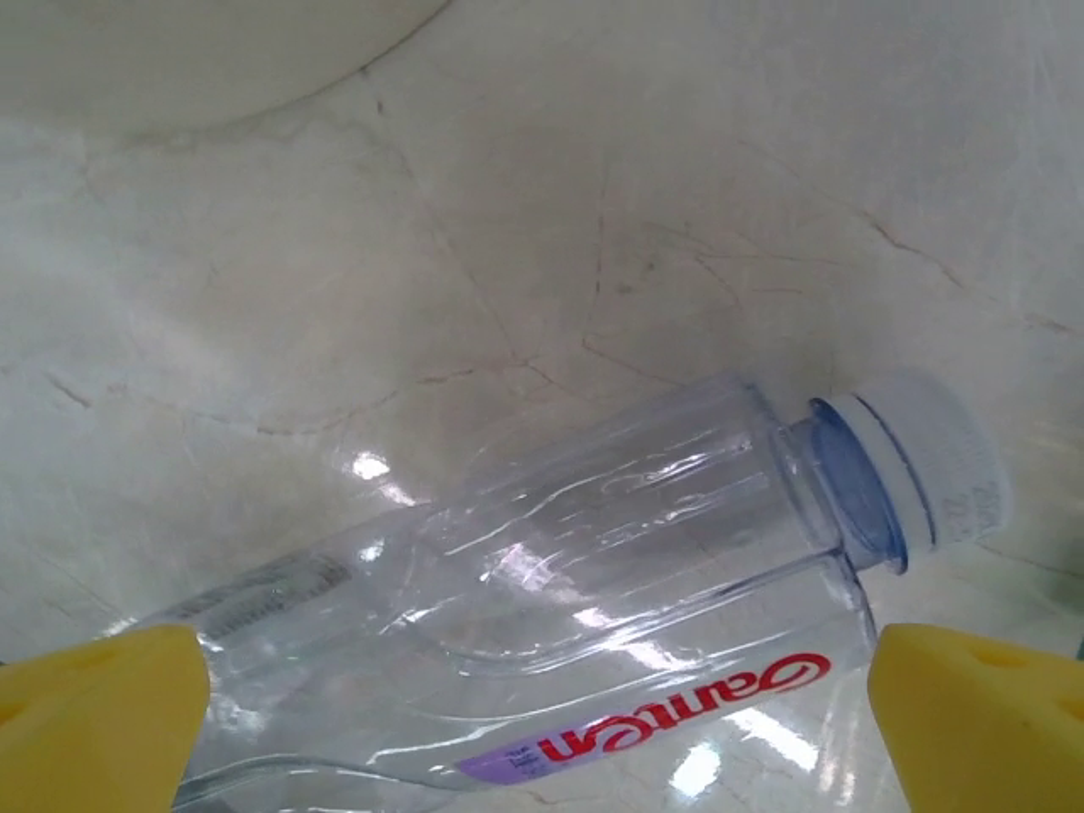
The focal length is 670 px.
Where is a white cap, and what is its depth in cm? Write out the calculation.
Position in the image: (935, 458)
Edge pixels: (882, 482), (983, 427)
Span in the image = √((983 - 882)² + (482 - 427)²) = 115 px
Real span ≈ 1.7 cm
Depth = focal length · real span / span in the image = 670 · 1.7 / 115 = 9.9 cm
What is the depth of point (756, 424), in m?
0.145
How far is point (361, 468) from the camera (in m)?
0.156
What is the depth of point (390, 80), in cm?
13.8
